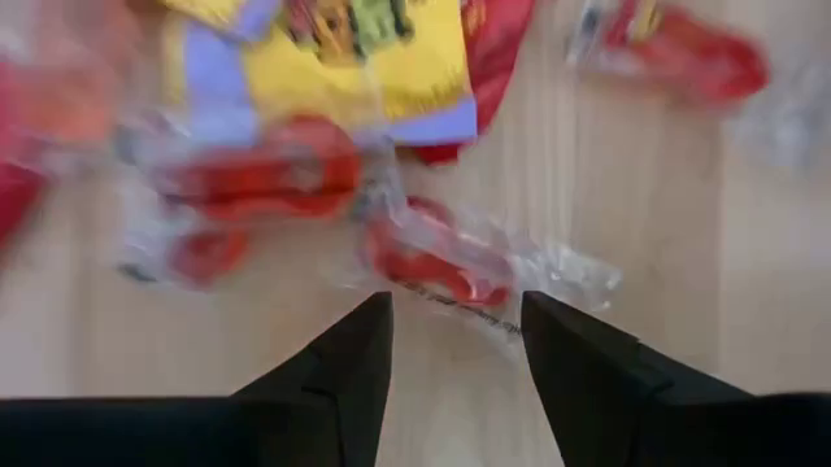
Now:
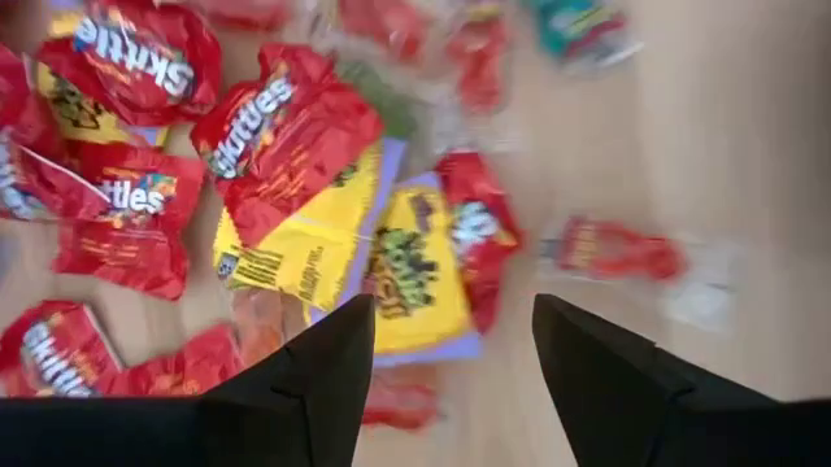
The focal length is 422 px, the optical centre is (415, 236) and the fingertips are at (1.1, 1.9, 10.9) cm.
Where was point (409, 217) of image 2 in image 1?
out of view
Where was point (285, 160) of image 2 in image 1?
out of view
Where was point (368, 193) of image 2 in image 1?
out of view
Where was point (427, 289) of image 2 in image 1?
[402, 11]
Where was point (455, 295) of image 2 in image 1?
[454, 31]
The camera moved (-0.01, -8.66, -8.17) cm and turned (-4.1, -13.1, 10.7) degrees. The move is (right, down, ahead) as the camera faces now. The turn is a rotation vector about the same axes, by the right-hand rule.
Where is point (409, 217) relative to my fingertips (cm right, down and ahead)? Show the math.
Same point in image 1: out of view, so can't triangulate
Depth by eye ≈ 18.2 cm
Right of the camera = (x - centre x) × depth / focal length = (409 - 415) × 18.2 / 422 = -0.3 cm
Down from the camera = (y - centre y) × depth / focal length = (217 - 236) × 18.2 / 422 = -0.8 cm
Offset = (right, down, depth) - fingertips = (-0.3, -0.8, 18.2) - (1.1, 1.9, 10.9) = (-1.4, -2.7, 7.3) cm
Would the fingertips close on that exact spot? no
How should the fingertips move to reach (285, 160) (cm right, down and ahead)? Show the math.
Same point in image 1: out of view, so can't triangulate
Depth by eye ≈ 18.6 cm
Right of the camera = (x - centre x) × depth / focal length = (285 - 415) × 18.6 / 422 = -5.7 cm
Down from the camera = (y - centre y) × depth / focal length = (160 - 236) × 18.6 / 422 = -3.3 cm
Offset = (right, down, depth) - fingertips = (-5.7, -3.3, 18.6) - (1.1, 1.9, 10.9) = (-6.8, -5.2, 7.7) cm
Would the fingertips close on that exact spot? no
